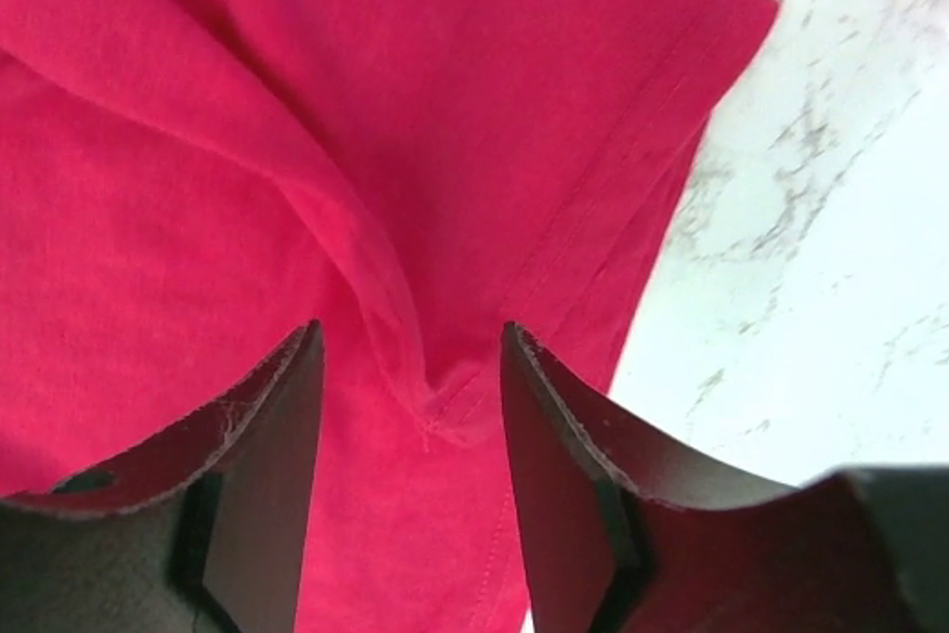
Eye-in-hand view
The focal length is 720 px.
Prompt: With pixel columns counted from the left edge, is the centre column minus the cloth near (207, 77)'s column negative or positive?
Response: Positive

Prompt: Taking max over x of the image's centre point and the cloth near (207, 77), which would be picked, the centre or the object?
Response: The centre

